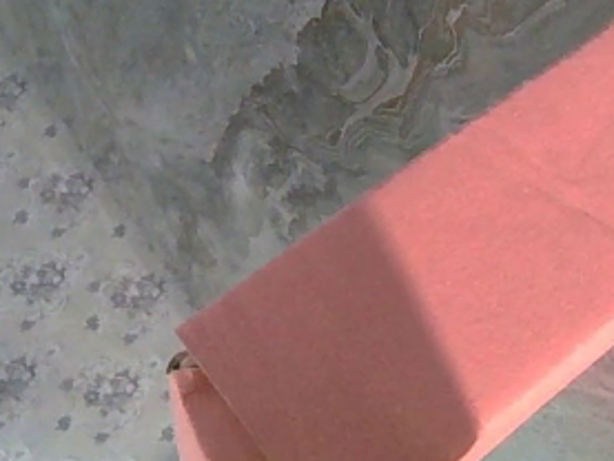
please estimate depth for point <304, 275>
Answer in millimetres.
=> 96mm
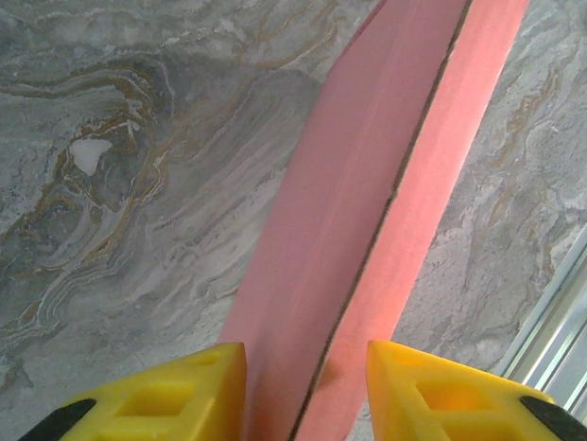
please estimate depth for point <578, 220>
Answer in millimetres.
=> 250mm
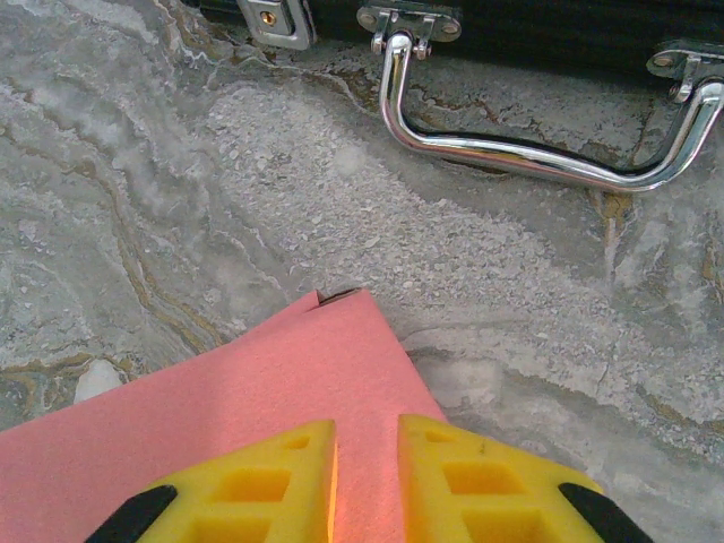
please estimate depth for point <678, 359>
Answer in millimetres.
=> 141mm
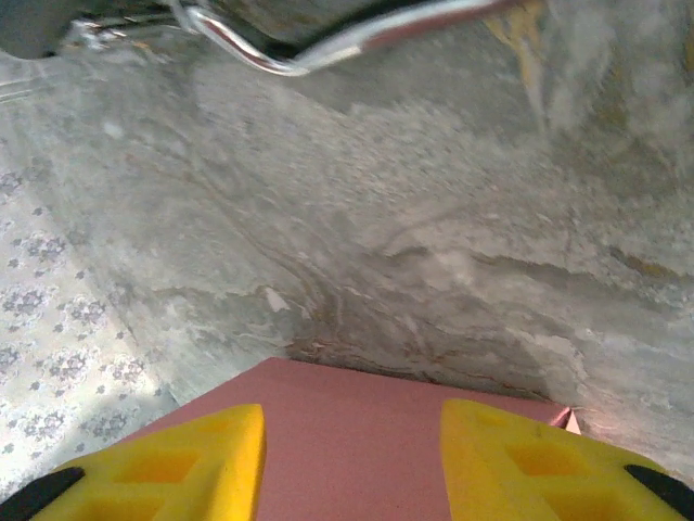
please estimate depth for point <218, 351>
Answer in millimetres.
=> 392mm
